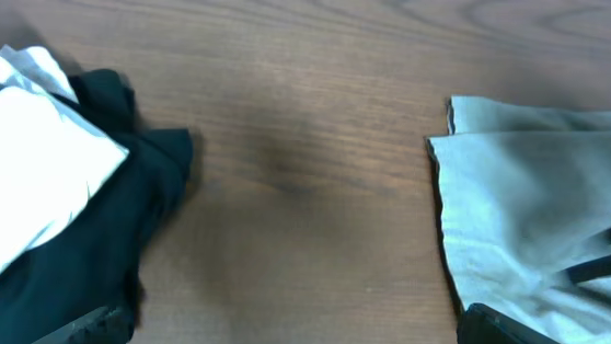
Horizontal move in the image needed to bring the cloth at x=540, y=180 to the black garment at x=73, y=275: left.
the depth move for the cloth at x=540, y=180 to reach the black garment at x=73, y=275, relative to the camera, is closer
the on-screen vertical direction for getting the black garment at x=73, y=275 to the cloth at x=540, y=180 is up
